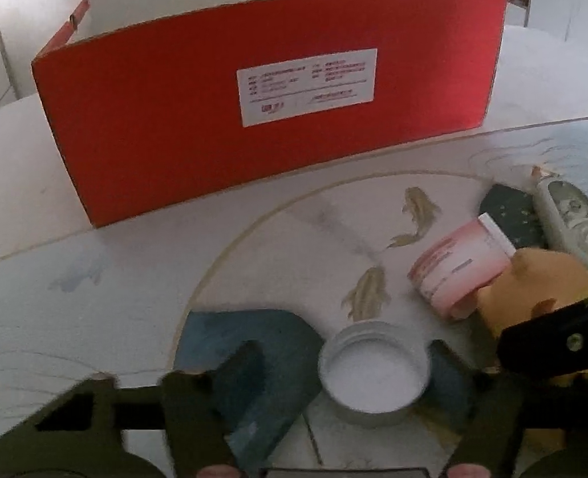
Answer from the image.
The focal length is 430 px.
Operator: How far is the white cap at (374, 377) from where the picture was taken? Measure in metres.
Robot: Approximately 0.147 m
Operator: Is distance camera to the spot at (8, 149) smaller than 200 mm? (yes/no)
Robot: No
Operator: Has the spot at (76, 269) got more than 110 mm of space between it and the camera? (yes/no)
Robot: Yes
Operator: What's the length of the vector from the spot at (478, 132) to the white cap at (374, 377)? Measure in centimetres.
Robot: Approximately 21.6 cm
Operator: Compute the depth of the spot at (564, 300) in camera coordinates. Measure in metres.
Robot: Approximately 0.119 m
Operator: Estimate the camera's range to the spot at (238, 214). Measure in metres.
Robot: Approximately 0.236 m
